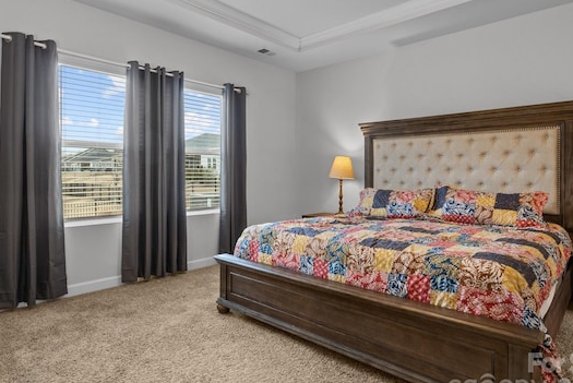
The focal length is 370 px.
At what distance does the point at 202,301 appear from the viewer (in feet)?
10.3

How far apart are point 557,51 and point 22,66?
4.46 meters

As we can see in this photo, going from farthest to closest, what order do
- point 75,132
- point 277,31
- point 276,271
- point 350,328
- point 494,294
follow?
point 277,31, point 75,132, point 276,271, point 350,328, point 494,294

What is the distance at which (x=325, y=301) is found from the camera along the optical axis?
7.24 feet

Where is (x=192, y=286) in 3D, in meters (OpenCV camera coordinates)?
(-0.89, 0.90, 3.58)

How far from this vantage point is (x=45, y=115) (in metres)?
3.05

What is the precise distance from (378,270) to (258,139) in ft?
10.4

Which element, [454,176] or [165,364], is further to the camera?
[454,176]

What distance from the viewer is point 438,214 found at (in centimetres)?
339

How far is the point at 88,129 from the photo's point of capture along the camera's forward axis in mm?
3451

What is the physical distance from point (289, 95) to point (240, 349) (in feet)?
12.5

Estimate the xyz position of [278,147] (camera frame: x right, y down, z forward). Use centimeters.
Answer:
(-10, -60, 516)

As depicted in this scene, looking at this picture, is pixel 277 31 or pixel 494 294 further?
pixel 277 31

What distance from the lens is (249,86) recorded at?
4769 mm

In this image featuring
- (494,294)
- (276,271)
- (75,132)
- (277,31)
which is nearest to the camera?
(494,294)

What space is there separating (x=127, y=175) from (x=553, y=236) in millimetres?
3523

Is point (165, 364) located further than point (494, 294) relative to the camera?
Yes

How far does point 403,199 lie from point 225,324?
77.6 inches

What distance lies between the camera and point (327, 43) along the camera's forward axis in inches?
167

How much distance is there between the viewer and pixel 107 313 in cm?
290

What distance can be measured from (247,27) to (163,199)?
1.96m

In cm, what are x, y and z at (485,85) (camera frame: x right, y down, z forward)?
(197, -105, 367)

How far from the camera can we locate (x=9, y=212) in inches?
113
